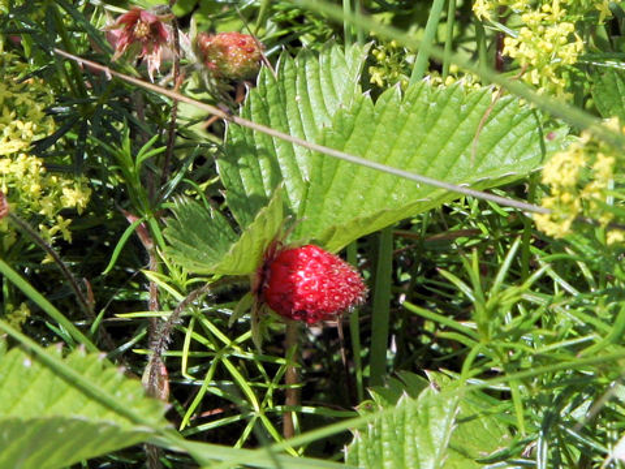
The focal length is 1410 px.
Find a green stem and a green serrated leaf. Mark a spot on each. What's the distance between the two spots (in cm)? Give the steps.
Green stem: pixel (382, 308), depth: about 21.5 cm
Green serrated leaf: pixel (378, 137), depth: about 21.0 cm
Gap across the image: about 2.6 cm
Depth gap = 21.5 - 21.0 = 0.5 cm
Total distance = sqrt(gap across the image^2 + depth gap^2) = sqrt(2.6^2 + 0.5^2) = 2.6 cm
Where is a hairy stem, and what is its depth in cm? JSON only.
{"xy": [291, 379], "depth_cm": 20.2}
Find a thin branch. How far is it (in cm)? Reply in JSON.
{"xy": [315, 146], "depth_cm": 18.2}
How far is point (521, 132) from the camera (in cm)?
20.5
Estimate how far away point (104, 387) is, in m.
0.171
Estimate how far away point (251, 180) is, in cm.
21.4
